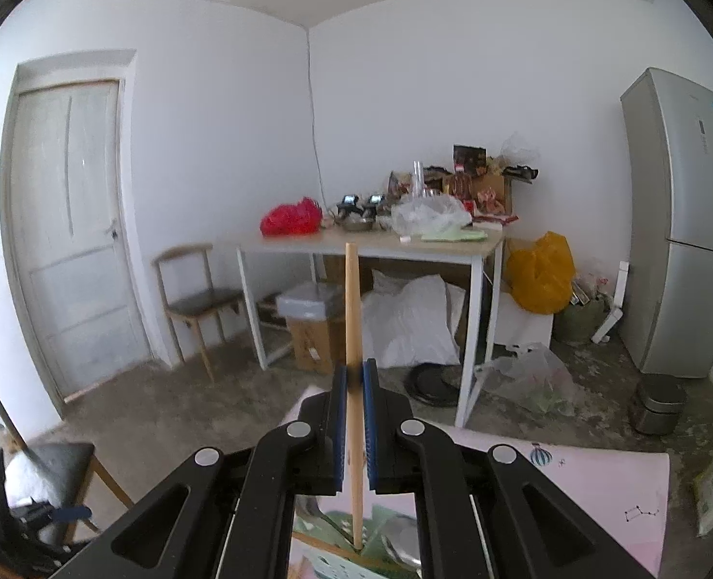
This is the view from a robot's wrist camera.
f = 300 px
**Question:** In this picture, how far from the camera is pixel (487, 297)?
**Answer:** 1.58 m

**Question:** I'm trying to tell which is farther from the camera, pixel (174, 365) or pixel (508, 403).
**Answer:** pixel (174, 365)

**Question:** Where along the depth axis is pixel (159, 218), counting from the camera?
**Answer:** 1.45 m

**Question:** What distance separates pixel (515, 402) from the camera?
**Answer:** 1.06 m

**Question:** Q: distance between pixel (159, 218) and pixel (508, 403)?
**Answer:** 2.07 m

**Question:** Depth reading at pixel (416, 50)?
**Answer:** 1.69 m

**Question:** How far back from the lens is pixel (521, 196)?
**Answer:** 1.65 m

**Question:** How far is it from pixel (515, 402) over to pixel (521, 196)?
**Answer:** 1.29 m

